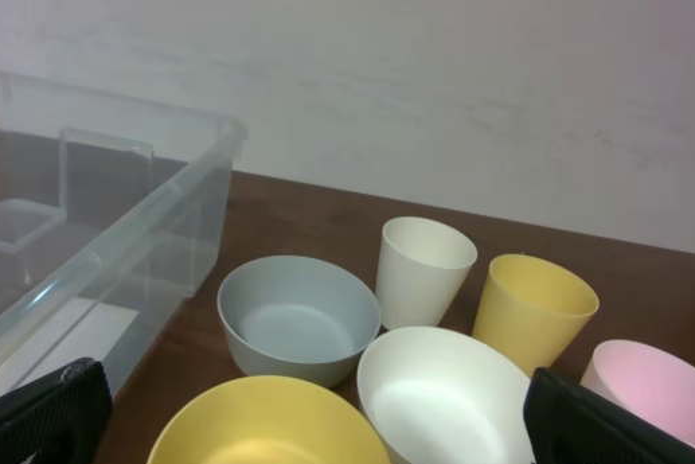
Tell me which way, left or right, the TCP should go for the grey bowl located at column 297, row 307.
Left, judging by the image.
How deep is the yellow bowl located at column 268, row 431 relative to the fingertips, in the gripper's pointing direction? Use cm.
About 11.9 cm along the axis.
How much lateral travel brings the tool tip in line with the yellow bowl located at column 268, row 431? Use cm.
Around 2.6 cm to the left.
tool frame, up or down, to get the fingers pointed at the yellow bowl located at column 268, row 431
Move down.
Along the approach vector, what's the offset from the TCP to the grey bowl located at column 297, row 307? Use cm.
25.0 cm.
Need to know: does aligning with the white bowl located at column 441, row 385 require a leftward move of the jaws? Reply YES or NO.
NO.
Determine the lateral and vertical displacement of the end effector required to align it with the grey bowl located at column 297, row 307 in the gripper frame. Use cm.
Aligning the claw with the grey bowl located at column 297, row 307 in gripper coordinates takes 1.3 cm to the left and 14.0 cm down.
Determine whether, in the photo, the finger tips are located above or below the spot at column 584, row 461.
The finger tips appear above the spot at column 584, row 461 in the photo.
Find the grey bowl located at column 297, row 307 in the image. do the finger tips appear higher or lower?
The finger tips are lower in the image.
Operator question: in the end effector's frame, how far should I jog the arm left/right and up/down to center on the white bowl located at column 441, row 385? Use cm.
In the gripper's own frame, pointing the fingers straight at the white bowl located at column 441, row 385 calls for a shift of 9.5 cm to the right and 15.8 cm down.
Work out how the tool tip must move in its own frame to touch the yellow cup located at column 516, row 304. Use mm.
Move 141 mm to the right, 93 mm down and 183 mm forward.
